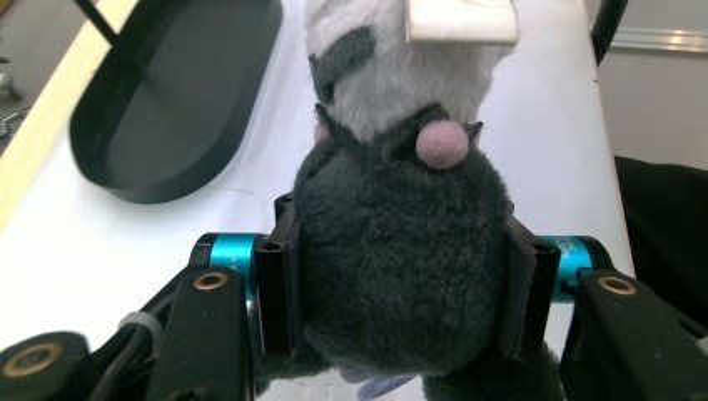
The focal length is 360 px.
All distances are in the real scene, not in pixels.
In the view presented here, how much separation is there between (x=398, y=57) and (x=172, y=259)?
279mm

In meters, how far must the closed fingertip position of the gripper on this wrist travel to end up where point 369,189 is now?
0.042

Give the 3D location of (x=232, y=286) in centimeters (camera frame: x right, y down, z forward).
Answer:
(-2.2, 1.6, 6.7)

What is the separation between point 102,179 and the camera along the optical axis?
1.047ft

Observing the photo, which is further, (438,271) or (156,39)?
(156,39)

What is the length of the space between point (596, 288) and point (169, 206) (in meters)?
0.318

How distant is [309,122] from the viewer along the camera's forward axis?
1.076ft

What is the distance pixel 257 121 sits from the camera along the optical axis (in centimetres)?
33.6

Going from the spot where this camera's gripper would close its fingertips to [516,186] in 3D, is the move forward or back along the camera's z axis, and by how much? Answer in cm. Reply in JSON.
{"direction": "forward", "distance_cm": 16.3}

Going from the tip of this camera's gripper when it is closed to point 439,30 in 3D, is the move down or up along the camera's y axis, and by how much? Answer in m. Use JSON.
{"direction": "up", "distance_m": 0.037}

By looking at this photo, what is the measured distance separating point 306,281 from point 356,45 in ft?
0.159

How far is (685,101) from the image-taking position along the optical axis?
3.278 ft

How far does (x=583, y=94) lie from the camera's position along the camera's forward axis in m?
0.303

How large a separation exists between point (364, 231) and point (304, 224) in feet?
0.046

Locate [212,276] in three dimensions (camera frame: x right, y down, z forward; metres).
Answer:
(-0.027, 0.015, 0.069)

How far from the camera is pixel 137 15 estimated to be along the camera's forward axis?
1.274ft

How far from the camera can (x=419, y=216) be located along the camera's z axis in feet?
0.235

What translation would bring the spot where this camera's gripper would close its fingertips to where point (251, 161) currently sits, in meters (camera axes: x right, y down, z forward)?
(-0.100, -0.042, 0.204)

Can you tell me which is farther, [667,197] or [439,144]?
[667,197]

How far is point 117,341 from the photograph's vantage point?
0.200 feet

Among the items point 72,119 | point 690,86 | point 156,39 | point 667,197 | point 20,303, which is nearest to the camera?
point 20,303

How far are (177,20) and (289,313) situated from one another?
448 millimetres

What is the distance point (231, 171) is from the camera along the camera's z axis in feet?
1.039

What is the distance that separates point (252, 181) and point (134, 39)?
0.750 feet

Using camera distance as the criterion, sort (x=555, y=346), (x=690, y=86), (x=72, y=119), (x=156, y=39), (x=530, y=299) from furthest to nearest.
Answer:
1. (x=690, y=86)
2. (x=156, y=39)
3. (x=72, y=119)
4. (x=555, y=346)
5. (x=530, y=299)

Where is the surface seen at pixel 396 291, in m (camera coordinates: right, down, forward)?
(0.008, 0.018, 0.071)
